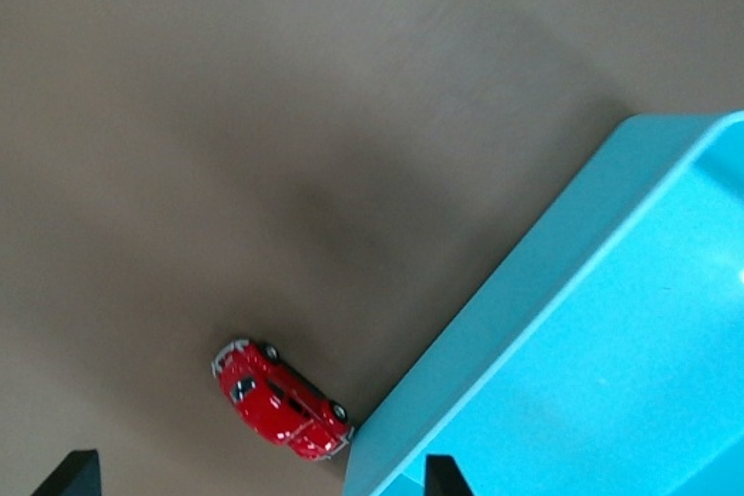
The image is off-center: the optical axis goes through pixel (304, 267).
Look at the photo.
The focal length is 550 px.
Prompt: Relative to the camera, where is the toy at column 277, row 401? Axes are x right, y up, z forward; units are cm.
Response: (-1.9, -9.2, 38.1)

